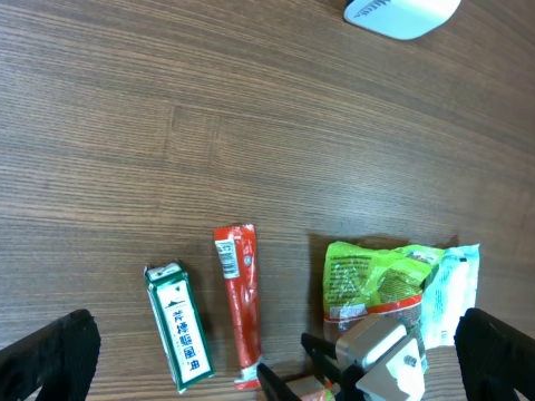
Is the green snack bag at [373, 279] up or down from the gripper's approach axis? down
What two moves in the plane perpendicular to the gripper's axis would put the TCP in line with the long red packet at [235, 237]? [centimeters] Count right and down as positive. [-3.6, 9.0]
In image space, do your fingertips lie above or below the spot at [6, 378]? Above.
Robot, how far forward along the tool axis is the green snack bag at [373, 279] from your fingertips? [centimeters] 22.8
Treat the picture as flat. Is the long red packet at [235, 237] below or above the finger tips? Above.
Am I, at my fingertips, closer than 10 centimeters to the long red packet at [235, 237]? No.
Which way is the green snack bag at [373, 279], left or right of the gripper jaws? right
